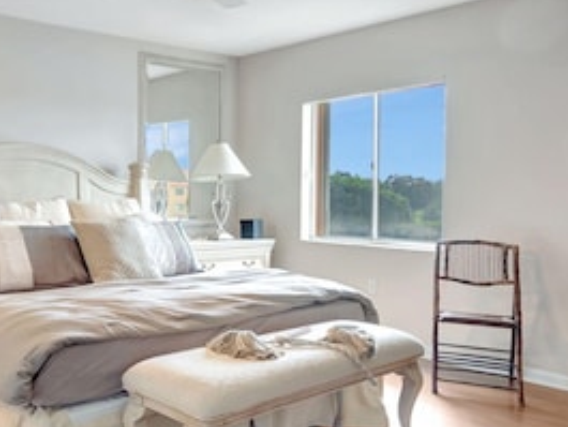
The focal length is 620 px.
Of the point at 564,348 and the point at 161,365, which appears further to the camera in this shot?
the point at 564,348

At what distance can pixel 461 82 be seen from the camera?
4799 mm

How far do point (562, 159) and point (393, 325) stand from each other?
1621mm

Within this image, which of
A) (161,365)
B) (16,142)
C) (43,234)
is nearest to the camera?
(161,365)

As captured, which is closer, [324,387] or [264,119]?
[324,387]

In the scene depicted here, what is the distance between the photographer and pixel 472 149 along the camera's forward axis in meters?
4.78

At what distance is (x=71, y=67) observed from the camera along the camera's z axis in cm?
475

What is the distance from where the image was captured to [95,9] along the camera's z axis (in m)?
4.30

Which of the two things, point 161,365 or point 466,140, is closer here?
point 161,365

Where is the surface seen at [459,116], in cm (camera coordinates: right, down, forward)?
(116, -67, 483)

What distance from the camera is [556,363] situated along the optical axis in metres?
4.45

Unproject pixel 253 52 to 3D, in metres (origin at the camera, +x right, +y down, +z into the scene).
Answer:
(-0.33, -1.50, 5.97)

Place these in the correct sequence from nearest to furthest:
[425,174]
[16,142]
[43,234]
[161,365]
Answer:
[161,365], [43,234], [16,142], [425,174]

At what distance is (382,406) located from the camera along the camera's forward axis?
3421 mm

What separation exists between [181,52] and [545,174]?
303cm

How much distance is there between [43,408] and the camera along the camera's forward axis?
2112mm

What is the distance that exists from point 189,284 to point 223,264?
69.1 inches

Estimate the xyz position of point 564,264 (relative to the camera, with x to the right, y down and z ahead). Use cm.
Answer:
(167, 33, 442)

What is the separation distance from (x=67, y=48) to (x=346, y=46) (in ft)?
7.41

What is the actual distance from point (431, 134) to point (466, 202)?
63 cm

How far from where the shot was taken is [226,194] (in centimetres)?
595

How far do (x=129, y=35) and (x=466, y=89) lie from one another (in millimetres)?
2583

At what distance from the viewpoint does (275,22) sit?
4.95 metres
